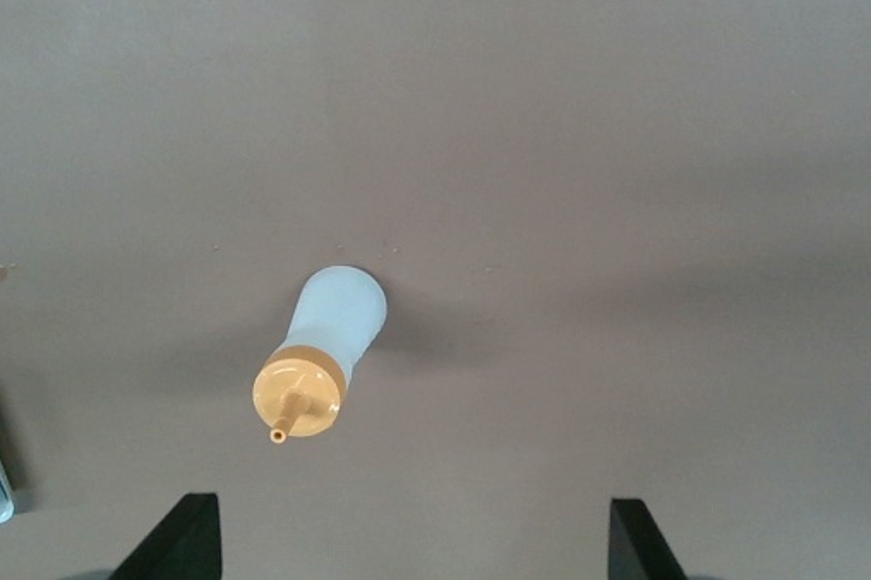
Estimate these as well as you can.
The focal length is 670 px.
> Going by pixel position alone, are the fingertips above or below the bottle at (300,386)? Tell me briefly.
The fingertips appear below the bottle at (300,386) in the picture.
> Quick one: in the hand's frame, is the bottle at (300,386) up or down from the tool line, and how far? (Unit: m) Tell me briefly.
Shift 0.035m down.
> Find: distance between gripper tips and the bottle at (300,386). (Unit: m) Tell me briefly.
0.244m away.
